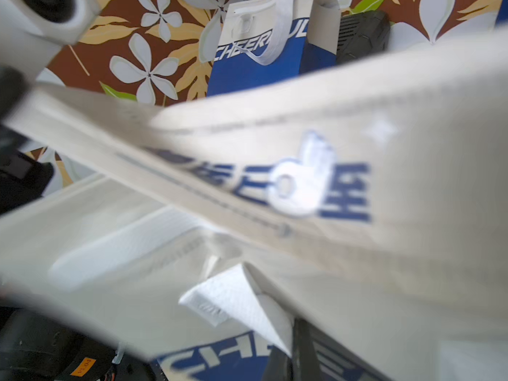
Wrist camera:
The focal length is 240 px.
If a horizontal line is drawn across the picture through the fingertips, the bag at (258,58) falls above it.
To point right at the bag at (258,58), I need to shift 50 millimeters to the left and 99 millimeters up.
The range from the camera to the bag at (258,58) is 368 millimeters.
